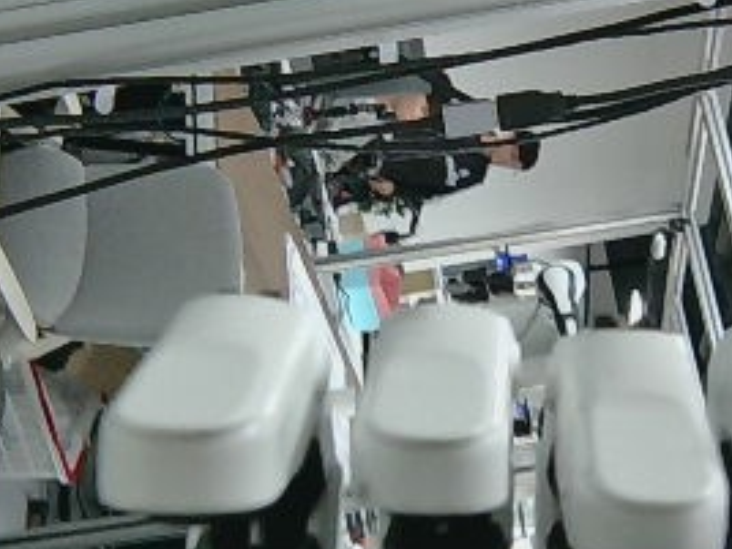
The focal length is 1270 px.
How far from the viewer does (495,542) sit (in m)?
0.180

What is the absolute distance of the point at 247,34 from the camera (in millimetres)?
557

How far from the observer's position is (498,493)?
0.557 ft

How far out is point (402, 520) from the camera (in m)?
0.180

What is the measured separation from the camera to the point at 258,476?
157 millimetres

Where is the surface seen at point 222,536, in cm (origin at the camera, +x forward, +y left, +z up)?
(17.2, 1.9, -3.6)

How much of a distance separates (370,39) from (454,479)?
1.363 feet

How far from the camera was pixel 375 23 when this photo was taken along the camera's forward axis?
0.552 meters

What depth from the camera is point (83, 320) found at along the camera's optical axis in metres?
1.932

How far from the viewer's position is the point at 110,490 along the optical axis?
0.160m

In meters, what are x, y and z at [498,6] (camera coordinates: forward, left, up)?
(0.550, -0.057, 0.116)

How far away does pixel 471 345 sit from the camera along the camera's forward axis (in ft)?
0.609

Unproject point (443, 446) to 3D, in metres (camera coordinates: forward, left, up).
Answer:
(0.167, -0.010, -0.023)
